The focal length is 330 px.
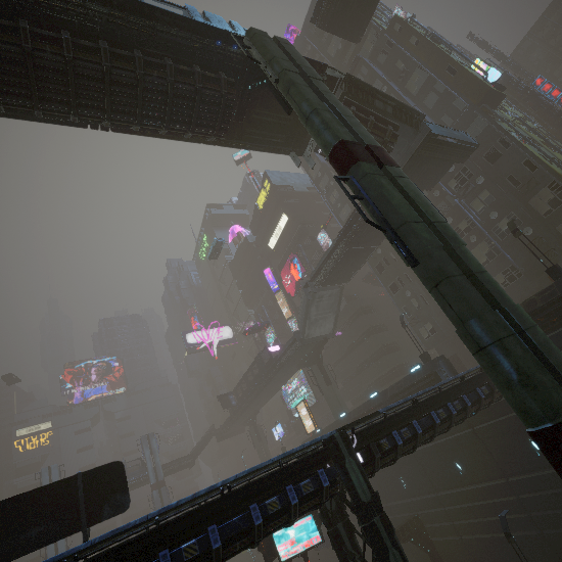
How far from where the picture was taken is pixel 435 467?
23227 millimetres

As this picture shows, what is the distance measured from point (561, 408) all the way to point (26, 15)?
809 inches

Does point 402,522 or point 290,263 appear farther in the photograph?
point 290,263

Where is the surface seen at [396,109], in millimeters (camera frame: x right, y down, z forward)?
(7517, -10966, 21616)

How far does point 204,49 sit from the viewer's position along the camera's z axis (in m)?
16.2

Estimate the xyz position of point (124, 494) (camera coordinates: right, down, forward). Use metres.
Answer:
(-6.51, 8.89, 13.24)

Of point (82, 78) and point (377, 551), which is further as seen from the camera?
point (82, 78)

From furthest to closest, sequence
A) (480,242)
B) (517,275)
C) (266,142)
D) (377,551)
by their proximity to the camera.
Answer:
(480,242)
(517,275)
(266,142)
(377,551)

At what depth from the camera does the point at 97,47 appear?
13.9 m

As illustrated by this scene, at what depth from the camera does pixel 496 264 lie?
29.1 m

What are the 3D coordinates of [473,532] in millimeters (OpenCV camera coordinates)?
(13010, 17015, 20908)

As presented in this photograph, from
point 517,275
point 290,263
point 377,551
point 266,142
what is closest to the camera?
point 377,551

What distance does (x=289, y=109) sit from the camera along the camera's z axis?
566 inches

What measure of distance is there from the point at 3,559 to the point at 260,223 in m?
57.0

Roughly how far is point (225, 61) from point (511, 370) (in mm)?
18044

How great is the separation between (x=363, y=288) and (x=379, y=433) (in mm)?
37437

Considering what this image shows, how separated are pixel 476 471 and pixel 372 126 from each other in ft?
76.4

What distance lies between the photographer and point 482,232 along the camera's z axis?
29.9m

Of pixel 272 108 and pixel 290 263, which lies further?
pixel 290 263

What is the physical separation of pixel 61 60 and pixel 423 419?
21.1m

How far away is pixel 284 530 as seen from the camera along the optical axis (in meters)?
17.0

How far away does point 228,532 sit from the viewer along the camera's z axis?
30.1 feet

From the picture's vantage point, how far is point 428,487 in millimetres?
23870
